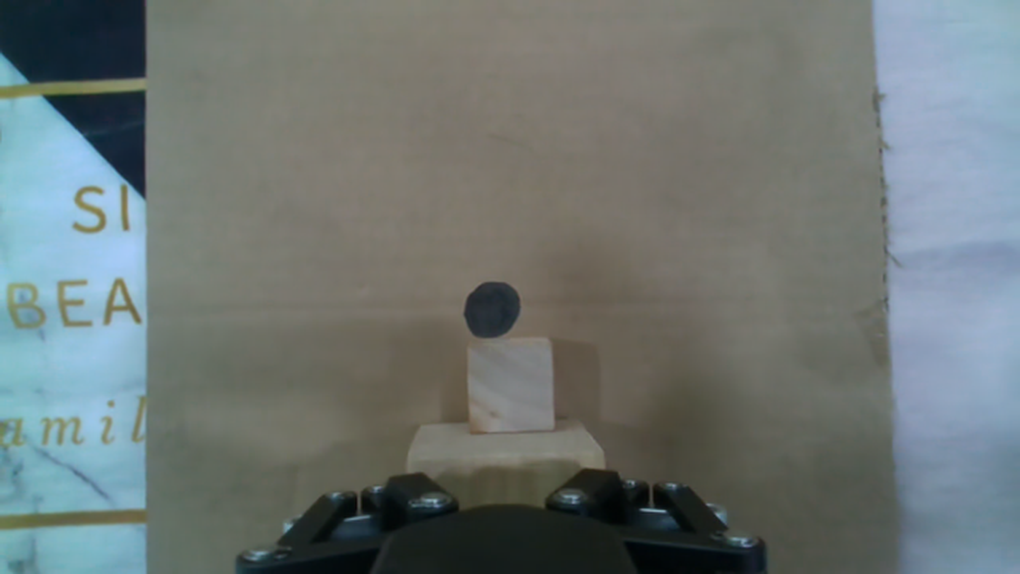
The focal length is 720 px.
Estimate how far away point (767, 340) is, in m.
0.28
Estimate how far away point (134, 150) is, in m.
0.28
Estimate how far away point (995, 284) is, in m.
0.29
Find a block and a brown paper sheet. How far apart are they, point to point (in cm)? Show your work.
Block: pixel (512, 399), depth ≈ 20.3 cm
Brown paper sheet: pixel (608, 152), depth ≈ 28.4 cm
Difference across the image ≈ 9.2 cm
Depth difference = 28.4 - 20.3 = 8.1 cm
Total distance = √(difference across the image² + depth difference²) = √(9.2² + 8.1²) = 12.3 cm
